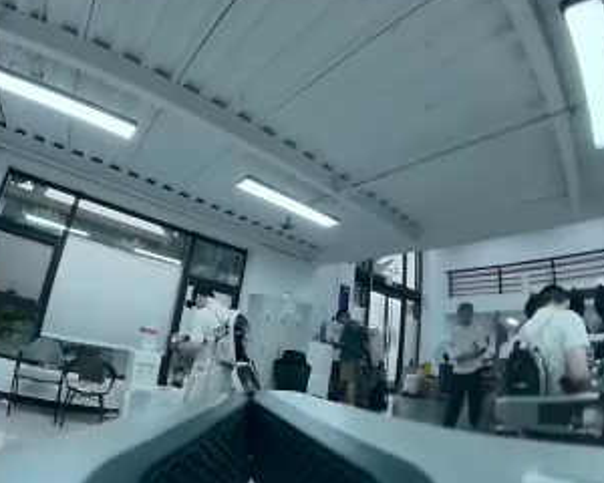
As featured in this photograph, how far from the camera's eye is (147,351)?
2.89m

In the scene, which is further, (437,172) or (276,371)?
(276,371)

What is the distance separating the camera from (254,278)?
4547 mm

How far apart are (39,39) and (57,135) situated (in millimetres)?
1615

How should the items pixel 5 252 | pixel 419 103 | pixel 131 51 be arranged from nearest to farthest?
pixel 131 51
pixel 419 103
pixel 5 252

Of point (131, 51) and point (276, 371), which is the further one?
point (276, 371)

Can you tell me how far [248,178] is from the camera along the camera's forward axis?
8.226 feet

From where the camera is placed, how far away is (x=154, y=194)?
11.390 feet

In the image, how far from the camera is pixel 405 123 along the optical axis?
220.3 cm

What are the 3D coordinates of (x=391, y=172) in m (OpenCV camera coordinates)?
(0.848, -0.642, 2.828)

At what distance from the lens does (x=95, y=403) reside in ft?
8.61

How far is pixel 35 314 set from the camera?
2566 mm

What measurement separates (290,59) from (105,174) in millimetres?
2658

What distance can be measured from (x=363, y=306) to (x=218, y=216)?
3422 millimetres

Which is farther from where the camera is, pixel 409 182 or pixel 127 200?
pixel 127 200

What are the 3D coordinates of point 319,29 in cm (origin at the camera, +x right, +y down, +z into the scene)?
(13.8, -118.5, 151.2)

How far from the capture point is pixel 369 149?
2558 millimetres

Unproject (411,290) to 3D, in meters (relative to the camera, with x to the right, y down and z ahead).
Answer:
(2.514, 1.116, 6.920)

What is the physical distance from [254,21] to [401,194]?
2301mm

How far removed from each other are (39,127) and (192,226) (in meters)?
2.33

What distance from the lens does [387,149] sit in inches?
99.75

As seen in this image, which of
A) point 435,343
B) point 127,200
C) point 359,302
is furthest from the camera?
point 435,343

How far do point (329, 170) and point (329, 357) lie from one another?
2971 mm
